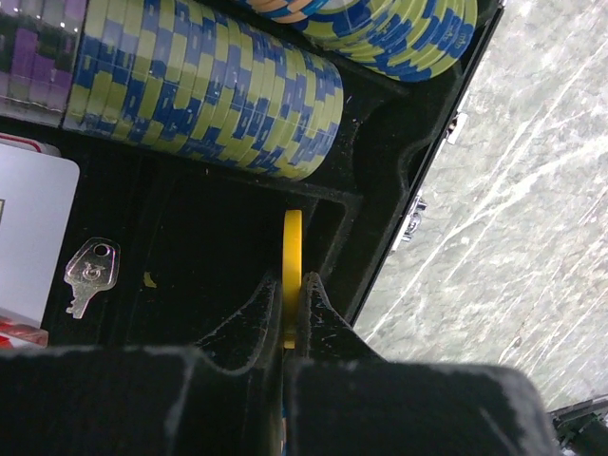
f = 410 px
Query: I'm checking: point x=478, y=38 further than 10 cm from the camera?
Result: Yes
Query: In this image, is point x=232, y=200 over 7 cm away from the camera?
Result: Yes
Query: Camera-to-point x=502, y=55 range?
Result: 20.0 cm
Query: What's the distance from my viewpoint to point x=69, y=131?
Result: 10.8 cm
